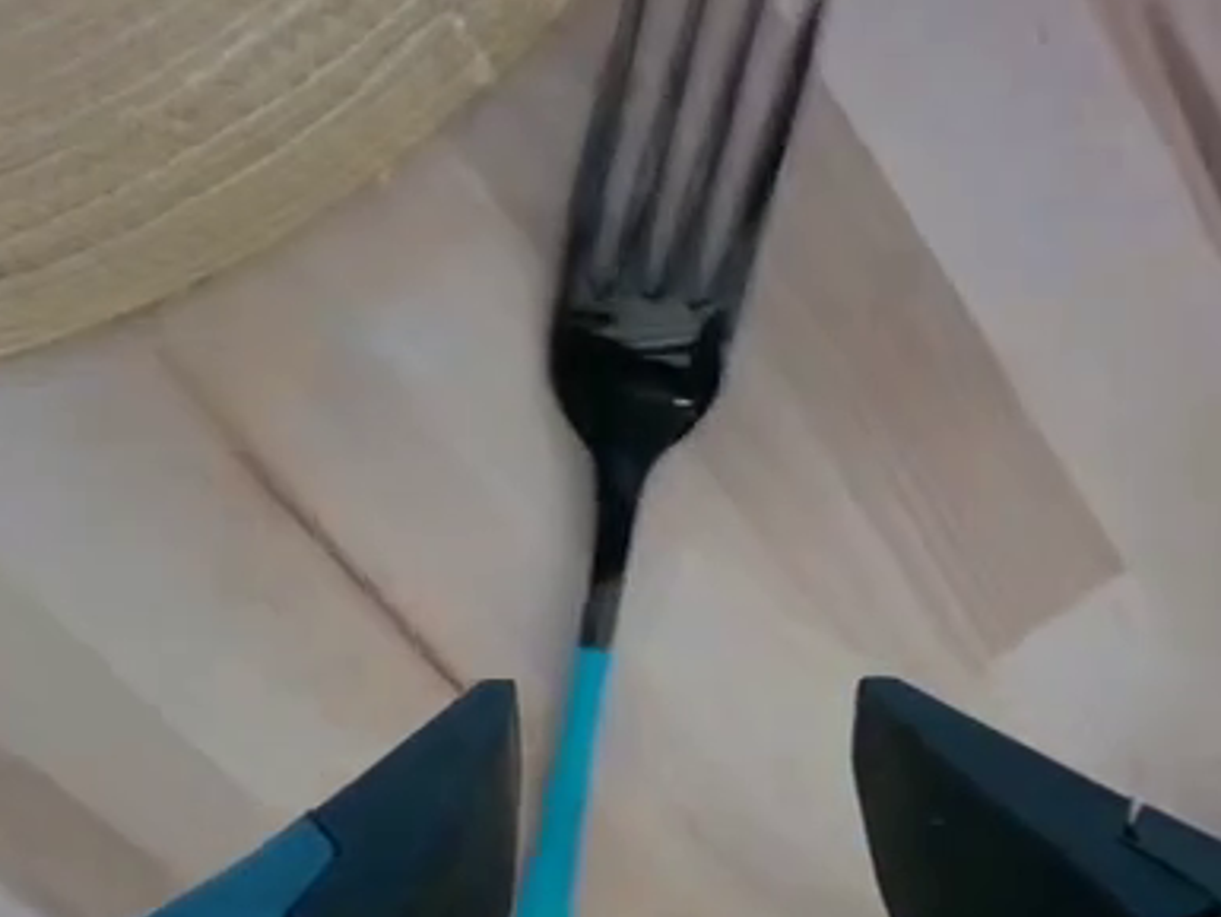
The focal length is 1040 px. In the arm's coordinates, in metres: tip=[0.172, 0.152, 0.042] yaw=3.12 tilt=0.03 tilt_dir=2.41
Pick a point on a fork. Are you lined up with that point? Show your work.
Fork: at (620, 410)
Where the gripper would land: (672, 546)
Gap right in the picture ≈ -0.008 m
Gap up in the picture ≈ 0.022 m
Picture right, in the arm's axes = (cos(yaw), sin(yaw)) = (cos(3.12), sin(3.12)) = (-1.000, 0.022)
Picture up, in the arm's axes = (-sin(yaw), cos(yaw)) = (-0.022, -1.000)
Move = gap right × picture right + gap up × picture up = -0.008 × (-1.000, 0.022) + 0.022 × (-0.022, -1.000) = (0.008, -0.022) m
New position = tip + move = (0.172, 0.152) + (0.008, -0.022) = (0.180, 0.130) m
Distance to move = √(0.008² + (-0.022)²) = 0.023 m
Lined up (within 0.02 m)? 0.023 ≥ 0.02, so no
